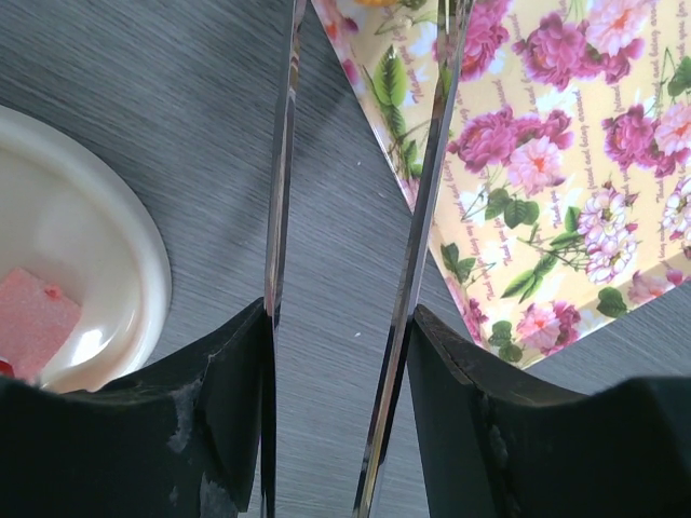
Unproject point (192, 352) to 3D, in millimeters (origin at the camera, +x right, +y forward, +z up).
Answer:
(-34, 94, -21)

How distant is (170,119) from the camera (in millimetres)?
183

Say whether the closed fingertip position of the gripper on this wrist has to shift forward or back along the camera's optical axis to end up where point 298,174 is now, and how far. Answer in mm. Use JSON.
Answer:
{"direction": "forward", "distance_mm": 58}

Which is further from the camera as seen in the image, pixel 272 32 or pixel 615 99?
pixel 615 99

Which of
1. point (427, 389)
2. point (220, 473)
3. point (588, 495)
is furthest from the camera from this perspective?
point (427, 389)

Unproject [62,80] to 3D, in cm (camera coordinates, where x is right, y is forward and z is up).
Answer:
(-11.4, 16.8, 7.2)

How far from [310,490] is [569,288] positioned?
0.244 metres

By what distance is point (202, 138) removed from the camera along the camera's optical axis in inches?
7.47

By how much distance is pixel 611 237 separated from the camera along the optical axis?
26.4 cm

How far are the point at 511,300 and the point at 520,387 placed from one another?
21.4cm

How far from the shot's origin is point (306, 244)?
0.226 meters

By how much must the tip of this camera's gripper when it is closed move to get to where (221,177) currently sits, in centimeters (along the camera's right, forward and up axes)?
(-5.7, 5.1, 5.6)

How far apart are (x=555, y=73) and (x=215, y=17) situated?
0.159 meters

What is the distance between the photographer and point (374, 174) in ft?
0.706

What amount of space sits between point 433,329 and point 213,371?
58 mm

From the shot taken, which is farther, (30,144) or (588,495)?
(30,144)

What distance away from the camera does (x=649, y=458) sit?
0.034m

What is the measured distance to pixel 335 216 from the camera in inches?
8.74

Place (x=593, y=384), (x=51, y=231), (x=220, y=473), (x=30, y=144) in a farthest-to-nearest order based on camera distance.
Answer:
(x=593, y=384) → (x=51, y=231) → (x=30, y=144) → (x=220, y=473)

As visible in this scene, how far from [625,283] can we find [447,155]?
0.564 ft

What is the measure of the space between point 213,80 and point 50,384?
18.5 cm

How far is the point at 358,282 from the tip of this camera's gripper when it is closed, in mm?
96

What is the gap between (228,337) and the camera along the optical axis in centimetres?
10.4

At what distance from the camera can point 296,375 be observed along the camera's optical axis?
269 millimetres

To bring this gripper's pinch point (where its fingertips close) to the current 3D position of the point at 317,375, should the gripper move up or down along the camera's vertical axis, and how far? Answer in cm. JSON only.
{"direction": "down", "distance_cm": 5.7}

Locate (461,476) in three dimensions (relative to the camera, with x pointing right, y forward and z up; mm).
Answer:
(21, 76, -39)

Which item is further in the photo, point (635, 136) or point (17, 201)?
point (635, 136)
